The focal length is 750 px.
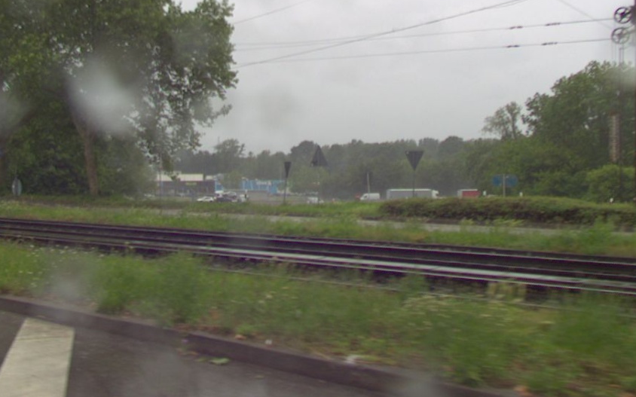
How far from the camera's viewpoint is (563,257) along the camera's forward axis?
12.9m

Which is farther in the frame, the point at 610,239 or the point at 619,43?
the point at 619,43

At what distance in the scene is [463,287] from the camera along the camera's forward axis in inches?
391

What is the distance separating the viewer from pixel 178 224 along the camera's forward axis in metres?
18.7

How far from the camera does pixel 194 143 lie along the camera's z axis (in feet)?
164

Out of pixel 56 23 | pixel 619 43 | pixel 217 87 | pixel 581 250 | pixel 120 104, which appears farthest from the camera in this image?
pixel 120 104

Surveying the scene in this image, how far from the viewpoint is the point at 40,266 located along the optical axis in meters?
8.43

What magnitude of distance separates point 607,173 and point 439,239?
65699 mm

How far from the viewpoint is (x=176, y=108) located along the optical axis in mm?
49785

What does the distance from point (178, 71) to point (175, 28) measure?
158 inches

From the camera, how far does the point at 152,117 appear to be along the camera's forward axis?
46993 millimetres

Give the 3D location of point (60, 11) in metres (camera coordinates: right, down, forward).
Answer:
(-14.23, -10.01, 39.92)

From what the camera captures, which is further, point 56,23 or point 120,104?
point 120,104

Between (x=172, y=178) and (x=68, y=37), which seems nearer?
(x=68, y=37)

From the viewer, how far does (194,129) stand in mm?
50073

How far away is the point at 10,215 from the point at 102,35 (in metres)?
20.5

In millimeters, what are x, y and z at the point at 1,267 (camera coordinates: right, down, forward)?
(-4031, 851, 9268)

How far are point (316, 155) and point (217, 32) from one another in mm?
10742

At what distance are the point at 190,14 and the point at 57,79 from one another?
8.43 m

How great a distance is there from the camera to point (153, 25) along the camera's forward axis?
40.3 meters

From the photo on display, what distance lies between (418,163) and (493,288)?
101ft

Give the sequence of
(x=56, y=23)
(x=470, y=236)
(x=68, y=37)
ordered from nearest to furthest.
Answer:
(x=470, y=236)
(x=56, y=23)
(x=68, y=37)

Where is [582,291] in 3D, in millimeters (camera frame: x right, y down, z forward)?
(2976, 1009, 8933)
